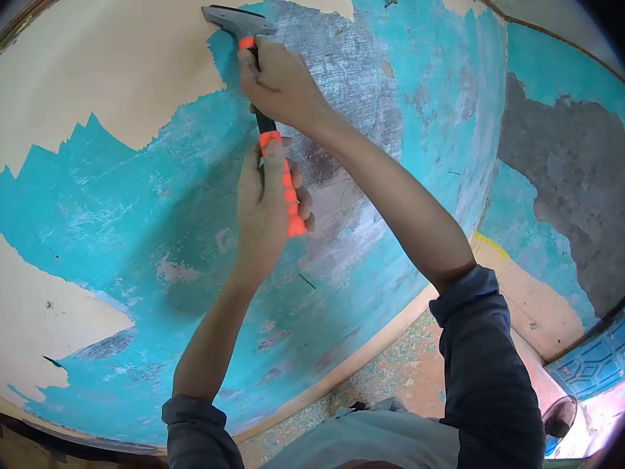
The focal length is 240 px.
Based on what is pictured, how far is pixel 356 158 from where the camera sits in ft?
0.691

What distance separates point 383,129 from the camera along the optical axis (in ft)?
1.628

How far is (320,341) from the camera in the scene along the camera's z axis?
0.921m

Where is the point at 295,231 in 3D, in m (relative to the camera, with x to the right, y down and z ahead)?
(-0.018, -0.003, 0.245)

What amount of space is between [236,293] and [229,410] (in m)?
1.018

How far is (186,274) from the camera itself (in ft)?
1.265

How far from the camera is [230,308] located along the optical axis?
23.7 centimetres

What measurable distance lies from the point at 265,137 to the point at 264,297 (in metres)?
0.421

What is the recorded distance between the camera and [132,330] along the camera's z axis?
14.09 inches

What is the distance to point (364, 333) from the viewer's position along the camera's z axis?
4.182 ft

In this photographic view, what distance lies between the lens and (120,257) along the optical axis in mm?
283

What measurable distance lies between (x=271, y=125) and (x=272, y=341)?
25.68 inches

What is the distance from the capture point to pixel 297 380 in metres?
1.085

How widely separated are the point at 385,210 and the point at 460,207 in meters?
1.214

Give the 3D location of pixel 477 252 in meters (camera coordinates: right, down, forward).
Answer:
(1.608, 0.160, 1.929)

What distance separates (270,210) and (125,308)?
35.7 cm

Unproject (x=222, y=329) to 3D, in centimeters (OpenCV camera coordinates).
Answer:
(-10.2, 10.8, 24.6)
